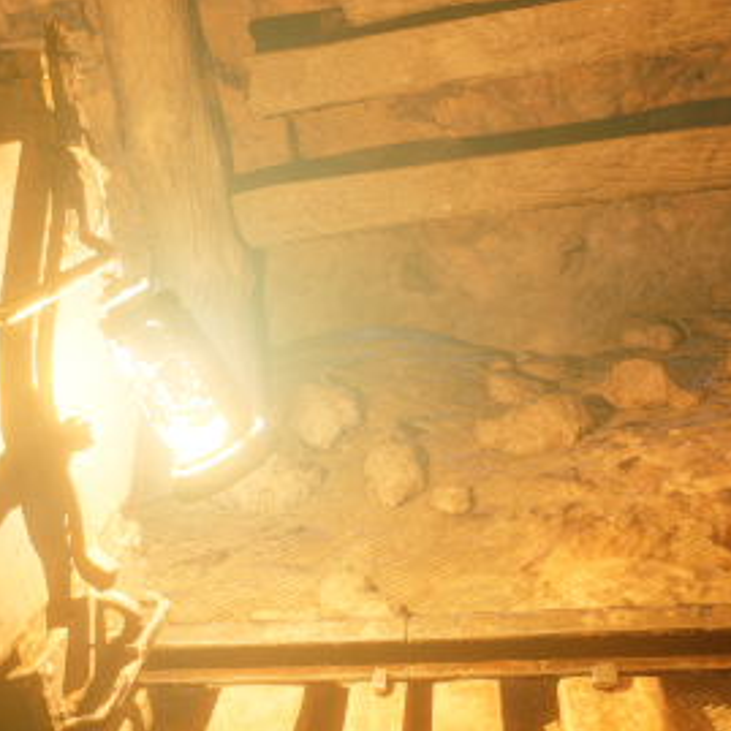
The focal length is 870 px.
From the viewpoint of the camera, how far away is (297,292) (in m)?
4.43

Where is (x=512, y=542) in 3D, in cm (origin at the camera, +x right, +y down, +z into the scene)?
(45, 56, 276)

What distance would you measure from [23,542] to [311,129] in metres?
3.13

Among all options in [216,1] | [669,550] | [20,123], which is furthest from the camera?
[216,1]

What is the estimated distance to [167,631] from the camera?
211 centimetres

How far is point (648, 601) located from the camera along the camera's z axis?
2.28 meters

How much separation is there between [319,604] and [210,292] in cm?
151

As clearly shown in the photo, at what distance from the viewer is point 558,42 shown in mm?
3393

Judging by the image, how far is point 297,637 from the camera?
6.65ft

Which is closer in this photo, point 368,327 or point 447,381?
point 447,381

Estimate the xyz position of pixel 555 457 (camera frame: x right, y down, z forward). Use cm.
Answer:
(67, 33, 316)

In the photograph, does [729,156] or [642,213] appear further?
[642,213]

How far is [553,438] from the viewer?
3263 millimetres

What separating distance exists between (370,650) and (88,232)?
1.13m

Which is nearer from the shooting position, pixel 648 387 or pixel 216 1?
pixel 648 387

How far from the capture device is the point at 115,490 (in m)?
1.84

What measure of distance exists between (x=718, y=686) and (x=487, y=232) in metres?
2.73

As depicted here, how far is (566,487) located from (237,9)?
2636 millimetres

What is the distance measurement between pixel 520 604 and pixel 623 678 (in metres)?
0.53

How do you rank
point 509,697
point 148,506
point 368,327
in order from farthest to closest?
point 368,327 > point 148,506 > point 509,697

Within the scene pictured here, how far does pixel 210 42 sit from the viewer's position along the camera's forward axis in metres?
4.05

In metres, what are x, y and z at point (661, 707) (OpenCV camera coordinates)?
(0.60, 0.70, 1.81)

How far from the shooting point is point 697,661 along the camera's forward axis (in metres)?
1.91
